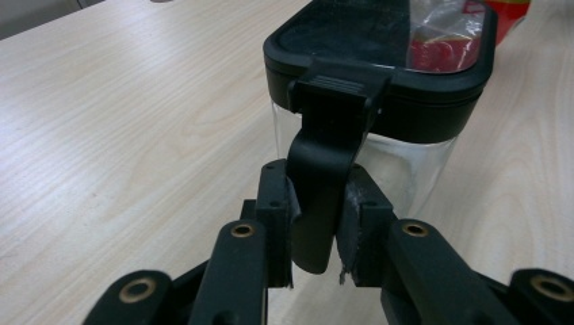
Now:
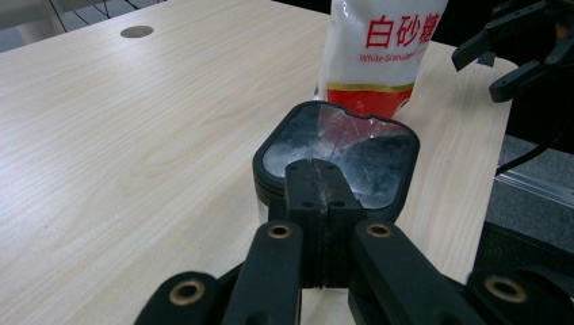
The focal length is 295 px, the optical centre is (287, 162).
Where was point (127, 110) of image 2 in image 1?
[169, 69]
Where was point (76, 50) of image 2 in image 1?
[107, 19]
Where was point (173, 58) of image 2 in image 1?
[211, 17]
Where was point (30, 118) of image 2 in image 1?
[66, 85]
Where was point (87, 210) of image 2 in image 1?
[138, 175]
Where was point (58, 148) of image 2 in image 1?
[99, 112]
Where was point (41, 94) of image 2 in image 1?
[75, 62]
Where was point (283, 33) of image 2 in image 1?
out of view
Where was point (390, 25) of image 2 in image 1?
out of view
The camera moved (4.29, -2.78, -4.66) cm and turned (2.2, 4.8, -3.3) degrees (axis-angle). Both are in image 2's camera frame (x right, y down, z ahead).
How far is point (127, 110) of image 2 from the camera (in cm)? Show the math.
In image 1: (169, 69)
Lens distortion: small
With the camera's turn undone = (169, 69) rotated by (-2.2, -4.8, 3.3) degrees = (146, 71)
Disparity in y = 71 - 110 = -39 px
Pixels from centre = 71 - 162 = -91 px
Depth = (focal length × move down - pixels from centre × move ahead) / disparity = (295 × (-2.78) - (-91) × (-4.66)) / (-39) = (-820.1 - 424.06) / (-39) = -1244.16 / (-39) = 31.9 cm
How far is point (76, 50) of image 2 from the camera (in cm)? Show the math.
In image 1: (107, 19)
Lens distortion: small
With the camera's turn undone = (107, 19) rotated by (-2.2, -4.8, 3.3) degrees = (84, 14)
Disparity in y = 14 - 50 = -36 px
Pixels from centre = 14 - 162 = -148 px
Depth = (focal length × move down - pixels from centre × move ahead) / disparity = (295 × (-2.78) - (-148) × (-4.66)) / (-36) = (-820.1 - 689.68) / (-36) = -1509.78 / (-36) = 41.9 cm
